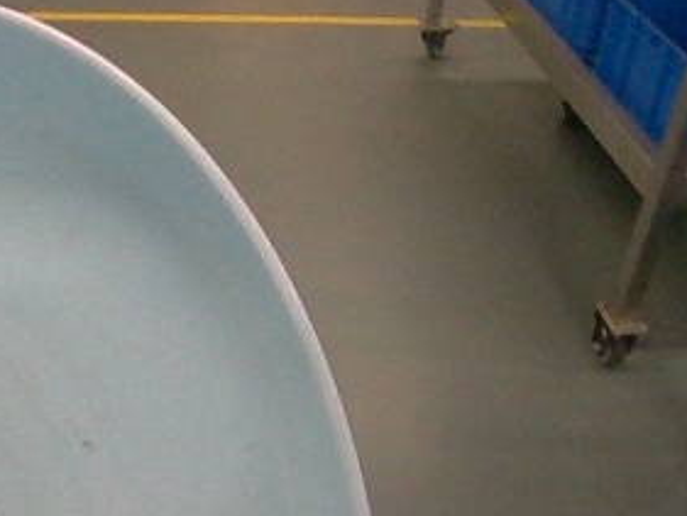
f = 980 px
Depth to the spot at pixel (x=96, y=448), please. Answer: That's 12.3 centimeters.
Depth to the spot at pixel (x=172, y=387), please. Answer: That's 12.1 centimeters.
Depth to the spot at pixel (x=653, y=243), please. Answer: That's 171.3 centimeters.
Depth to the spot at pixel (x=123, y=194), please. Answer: That's 12.8 centimeters.
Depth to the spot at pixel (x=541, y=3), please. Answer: That's 226.5 centimeters.
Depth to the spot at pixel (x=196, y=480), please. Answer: That's 11.6 centimeters.
